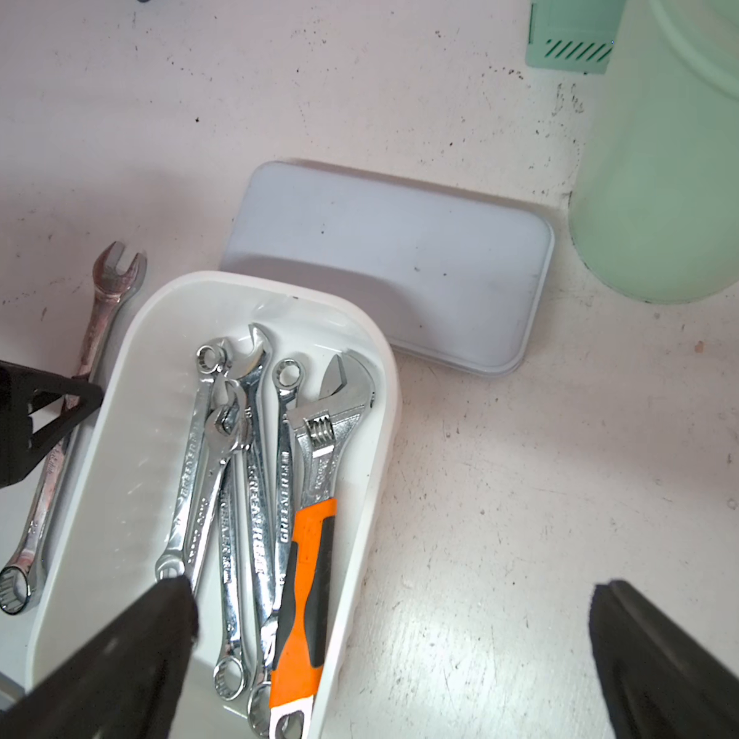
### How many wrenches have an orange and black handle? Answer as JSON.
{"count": 1}

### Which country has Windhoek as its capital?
Namibia

### Give the lateral move that would center the gripper on the storage box @ (x=137, y=447). (Unit: cm) Answer in JSON. Count right as positive.
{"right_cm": -17.1}

### Compute the depth of the storage box @ (x=137, y=447) in camera coordinates. (Unit: cm) Answer in JSON.
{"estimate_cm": 26.2}

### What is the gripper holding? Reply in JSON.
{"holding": null}

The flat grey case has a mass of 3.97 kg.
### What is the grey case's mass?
3.97 kg

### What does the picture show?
A white tray of metal wrenches sits on a scuffed white surface, with another wrench beside it, a flat grey case and a pale green container nearby.

